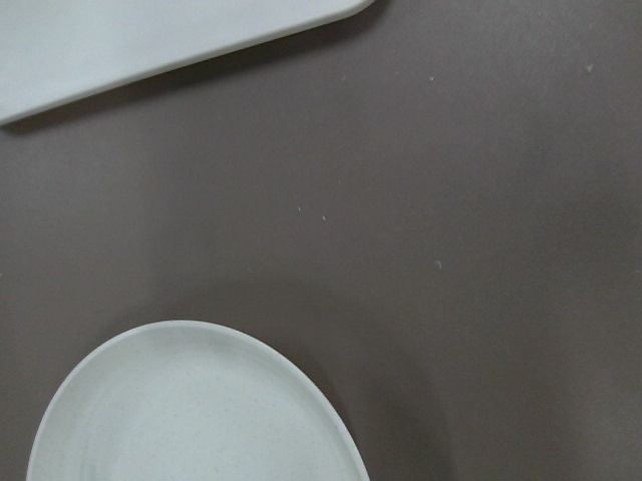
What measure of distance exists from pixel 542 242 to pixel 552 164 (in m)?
0.04

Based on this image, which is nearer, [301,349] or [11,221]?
[301,349]

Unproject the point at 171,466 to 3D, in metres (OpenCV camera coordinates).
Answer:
(-0.084, 0.126, 0.257)

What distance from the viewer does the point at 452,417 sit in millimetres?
220

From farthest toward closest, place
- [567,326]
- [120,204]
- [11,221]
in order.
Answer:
[11,221], [120,204], [567,326]

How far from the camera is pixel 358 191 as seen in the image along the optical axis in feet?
0.80

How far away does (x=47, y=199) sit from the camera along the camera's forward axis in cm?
30.2

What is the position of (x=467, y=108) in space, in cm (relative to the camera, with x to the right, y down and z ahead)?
(7.2, -6.5, 22.9)

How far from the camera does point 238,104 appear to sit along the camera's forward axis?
26.6 cm

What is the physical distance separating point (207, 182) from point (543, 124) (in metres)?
0.18

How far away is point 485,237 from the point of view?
22.3cm

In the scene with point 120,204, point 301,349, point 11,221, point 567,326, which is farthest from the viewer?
point 11,221

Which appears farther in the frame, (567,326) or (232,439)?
(232,439)

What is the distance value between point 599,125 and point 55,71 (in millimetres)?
322

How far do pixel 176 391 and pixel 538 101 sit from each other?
9.46 inches

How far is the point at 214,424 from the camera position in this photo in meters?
0.25

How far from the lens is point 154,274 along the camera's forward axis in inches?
10.79

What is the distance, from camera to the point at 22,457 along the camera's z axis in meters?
0.29

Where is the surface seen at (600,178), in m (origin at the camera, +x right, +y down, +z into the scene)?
(0.126, -0.027, 0.210)

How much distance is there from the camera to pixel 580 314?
208mm

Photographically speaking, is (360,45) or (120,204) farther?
(120,204)

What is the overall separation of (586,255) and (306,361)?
5.66 inches

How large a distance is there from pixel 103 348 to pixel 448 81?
22.8cm
